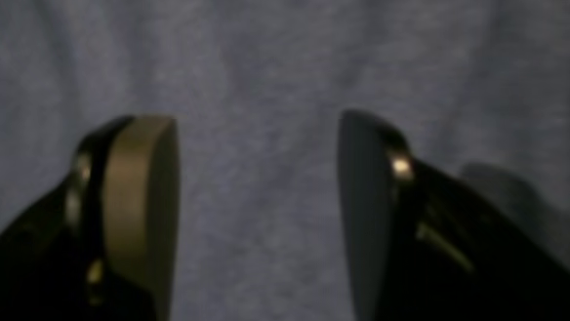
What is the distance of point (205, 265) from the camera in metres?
0.258

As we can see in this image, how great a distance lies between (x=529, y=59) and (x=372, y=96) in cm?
6.8

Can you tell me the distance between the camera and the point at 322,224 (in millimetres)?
244

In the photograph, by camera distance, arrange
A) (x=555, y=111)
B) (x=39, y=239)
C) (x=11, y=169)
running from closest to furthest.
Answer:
(x=39, y=239)
(x=555, y=111)
(x=11, y=169)

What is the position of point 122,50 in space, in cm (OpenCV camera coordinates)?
(-10.1, -6.9, 32.7)

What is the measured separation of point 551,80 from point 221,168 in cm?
15.4

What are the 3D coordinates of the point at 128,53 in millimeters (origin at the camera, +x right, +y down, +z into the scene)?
(-97, -66, 324)

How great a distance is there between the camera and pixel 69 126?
321mm

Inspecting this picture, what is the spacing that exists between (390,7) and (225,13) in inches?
3.73

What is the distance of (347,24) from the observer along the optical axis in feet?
0.902

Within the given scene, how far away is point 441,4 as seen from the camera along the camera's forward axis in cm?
26.0

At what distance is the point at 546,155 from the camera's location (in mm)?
222

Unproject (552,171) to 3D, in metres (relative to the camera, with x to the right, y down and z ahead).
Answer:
(0.105, 0.004, 0.219)

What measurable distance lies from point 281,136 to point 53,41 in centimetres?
19.1

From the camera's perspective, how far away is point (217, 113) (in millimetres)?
284

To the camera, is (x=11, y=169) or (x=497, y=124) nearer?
(x=497, y=124)

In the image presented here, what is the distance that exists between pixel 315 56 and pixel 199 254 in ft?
0.380

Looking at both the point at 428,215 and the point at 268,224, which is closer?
the point at 428,215

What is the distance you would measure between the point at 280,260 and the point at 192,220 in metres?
0.052

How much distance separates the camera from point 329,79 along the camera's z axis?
0.879ft

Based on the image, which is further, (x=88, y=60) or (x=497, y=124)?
(x=88, y=60)

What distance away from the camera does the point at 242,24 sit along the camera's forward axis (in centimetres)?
29.9

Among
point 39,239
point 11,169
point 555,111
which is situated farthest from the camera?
point 11,169
